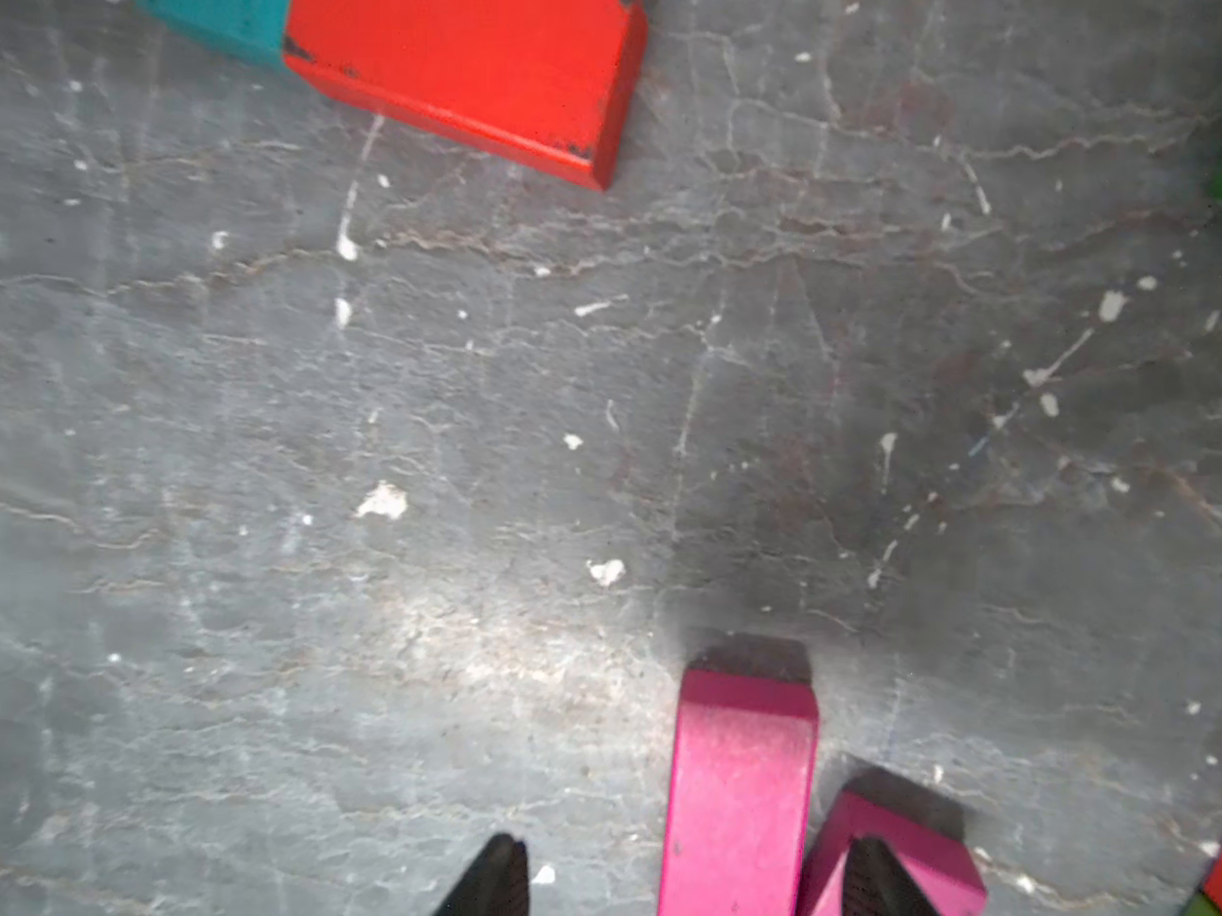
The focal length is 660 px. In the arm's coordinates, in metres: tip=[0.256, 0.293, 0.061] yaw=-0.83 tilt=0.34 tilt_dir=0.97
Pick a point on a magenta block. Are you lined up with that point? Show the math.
Magenta block: at (744, 722)
Where the gripper would land: (713, 733)
Gap right in the image ≈ 0.006 m
Gap up in the image ≈ 0.002 m
Image right, in the arm's axes = (cos(yaw), sin(yaw)) = (cos(-0.83), sin(-0.83)) = (0.675, -0.738)
Image up, in the arm's axes = (-sin(yaw), cos(yaw)) = (0.738, 0.675)
Move = gap right × image right + gap up × image up = 0.006 × (0.675, -0.738) + 0.002 × (0.738, 0.675) = (0.006, -0.003) m
Target = tip + move = (0.256, 0.293) + (0.006, -0.003) = (0.262, 0.290) m
Distance to move = √(0.006² + (-0.003)²) = 0.007 m
Lined up (within 0.02 m)? 0.007 < 0.02, so yes
